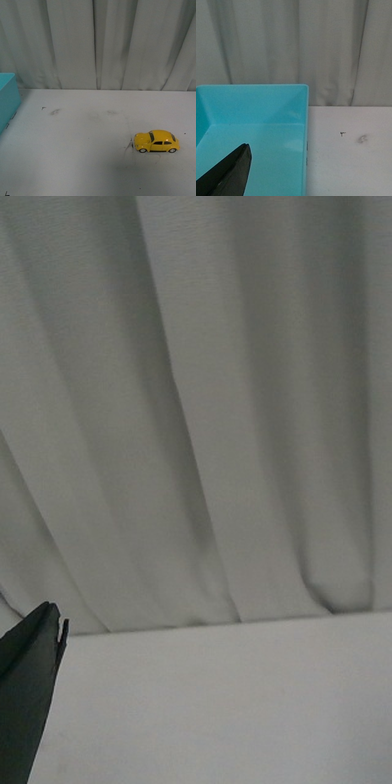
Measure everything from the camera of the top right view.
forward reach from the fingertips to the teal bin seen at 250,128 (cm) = 32.8
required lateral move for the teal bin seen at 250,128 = left
